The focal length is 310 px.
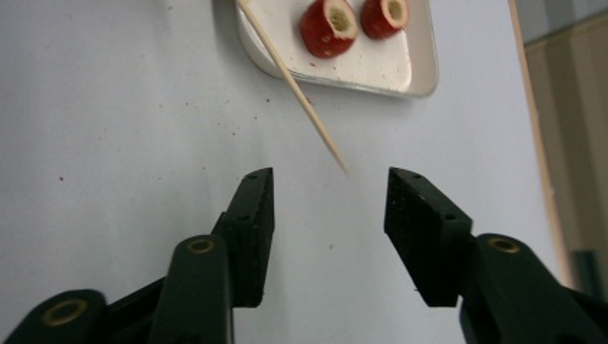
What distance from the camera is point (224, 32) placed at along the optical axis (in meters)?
0.148

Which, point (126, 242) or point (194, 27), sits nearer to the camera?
point (126, 242)

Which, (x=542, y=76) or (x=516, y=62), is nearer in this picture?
(x=516, y=62)

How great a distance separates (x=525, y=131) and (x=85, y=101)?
0.399 metres

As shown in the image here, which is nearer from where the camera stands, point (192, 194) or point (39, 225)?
point (39, 225)

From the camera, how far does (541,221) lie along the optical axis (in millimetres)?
329

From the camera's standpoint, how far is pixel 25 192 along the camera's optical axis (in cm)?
9.8

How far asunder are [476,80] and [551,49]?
1.197m

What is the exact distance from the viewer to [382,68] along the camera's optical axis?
20.7 cm

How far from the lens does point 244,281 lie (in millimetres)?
76

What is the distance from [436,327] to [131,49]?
23.4 centimetres

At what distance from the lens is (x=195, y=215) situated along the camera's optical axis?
12.8 cm

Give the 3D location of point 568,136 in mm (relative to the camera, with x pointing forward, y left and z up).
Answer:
(1078, -924, 121)

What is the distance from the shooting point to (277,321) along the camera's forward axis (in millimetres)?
142

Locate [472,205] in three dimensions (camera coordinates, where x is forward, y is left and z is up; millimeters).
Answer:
(254, -138, -28)

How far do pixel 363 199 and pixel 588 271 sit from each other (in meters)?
1.337

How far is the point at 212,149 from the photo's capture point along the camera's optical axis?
5.37 inches
